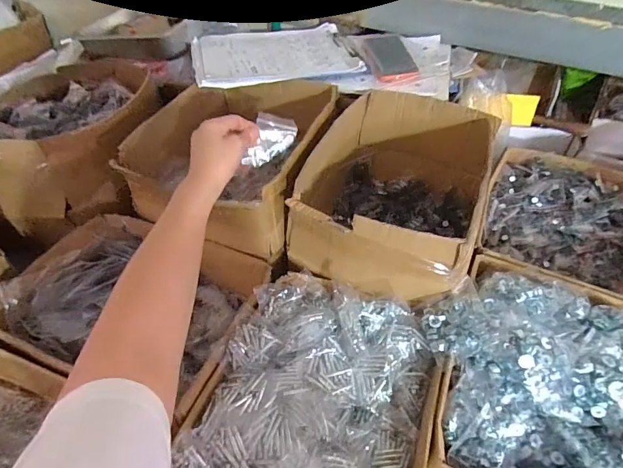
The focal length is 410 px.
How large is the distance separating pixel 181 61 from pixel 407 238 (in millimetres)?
699

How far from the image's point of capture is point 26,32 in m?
1.212

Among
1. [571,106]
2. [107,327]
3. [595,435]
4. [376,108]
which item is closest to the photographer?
[107,327]

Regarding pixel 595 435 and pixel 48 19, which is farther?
pixel 48 19

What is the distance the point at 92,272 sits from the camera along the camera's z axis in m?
0.587

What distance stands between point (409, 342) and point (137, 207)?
456 mm

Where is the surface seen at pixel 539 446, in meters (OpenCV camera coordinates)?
(0.266, 0.249, 0.477)

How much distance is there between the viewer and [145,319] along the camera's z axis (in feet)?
1.093

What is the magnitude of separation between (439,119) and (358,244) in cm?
32.2

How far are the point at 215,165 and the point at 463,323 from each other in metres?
0.362

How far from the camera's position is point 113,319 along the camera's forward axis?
1.068 feet

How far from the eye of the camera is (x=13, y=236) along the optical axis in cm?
65.7

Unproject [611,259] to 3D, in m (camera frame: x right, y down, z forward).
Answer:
(0.520, 0.045, 0.706)

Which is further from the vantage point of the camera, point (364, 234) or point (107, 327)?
point (364, 234)

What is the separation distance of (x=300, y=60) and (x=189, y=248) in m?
0.490

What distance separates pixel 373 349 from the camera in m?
0.527

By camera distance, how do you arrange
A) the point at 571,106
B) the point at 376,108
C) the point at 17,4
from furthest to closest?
the point at 17,4 > the point at 571,106 > the point at 376,108

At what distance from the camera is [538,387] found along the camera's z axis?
460 millimetres

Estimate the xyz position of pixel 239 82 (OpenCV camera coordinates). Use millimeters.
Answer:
(-124, -263, 708)

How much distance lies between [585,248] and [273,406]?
0.613 metres

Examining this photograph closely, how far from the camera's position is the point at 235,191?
0.770 meters

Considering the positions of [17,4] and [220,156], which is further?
[17,4]

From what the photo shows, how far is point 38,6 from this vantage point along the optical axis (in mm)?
1256
